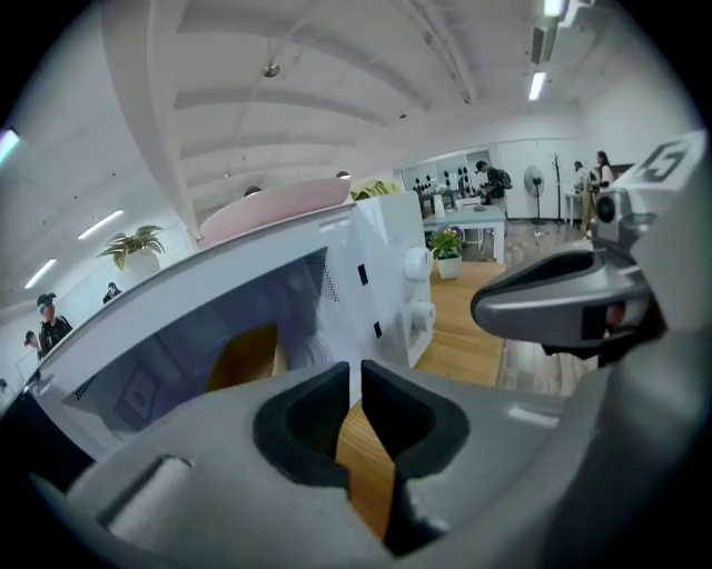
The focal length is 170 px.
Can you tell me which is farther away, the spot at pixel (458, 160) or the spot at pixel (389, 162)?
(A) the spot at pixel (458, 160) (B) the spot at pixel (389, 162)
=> (B) the spot at pixel (389, 162)
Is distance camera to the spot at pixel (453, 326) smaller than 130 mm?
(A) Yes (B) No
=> (B) No
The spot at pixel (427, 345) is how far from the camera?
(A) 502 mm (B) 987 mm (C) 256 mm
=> (C) 256 mm
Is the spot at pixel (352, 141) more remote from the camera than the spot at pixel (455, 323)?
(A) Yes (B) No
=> (A) Yes
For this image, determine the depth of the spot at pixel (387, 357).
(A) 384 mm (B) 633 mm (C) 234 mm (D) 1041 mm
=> (C) 234 mm
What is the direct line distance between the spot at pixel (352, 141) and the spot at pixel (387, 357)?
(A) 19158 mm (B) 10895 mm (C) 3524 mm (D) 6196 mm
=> (D) 6196 mm
